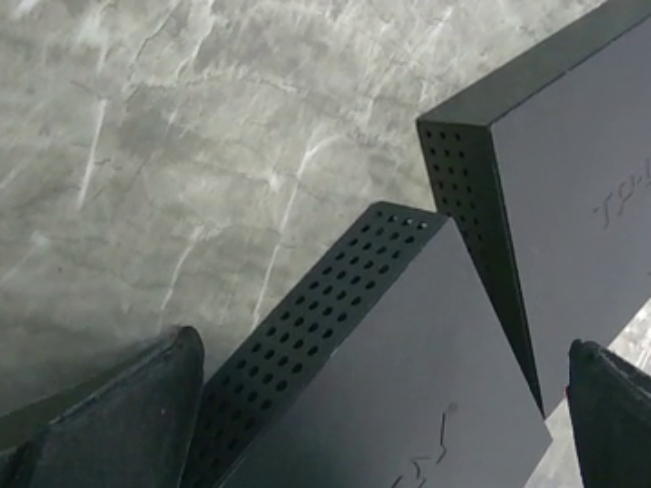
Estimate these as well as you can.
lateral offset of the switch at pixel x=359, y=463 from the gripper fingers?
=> Left: 5 millimeters
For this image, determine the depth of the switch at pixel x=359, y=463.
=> 160 millimeters
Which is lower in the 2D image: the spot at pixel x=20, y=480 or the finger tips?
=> The spot at pixel x=20, y=480
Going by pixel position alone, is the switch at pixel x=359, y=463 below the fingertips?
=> Yes
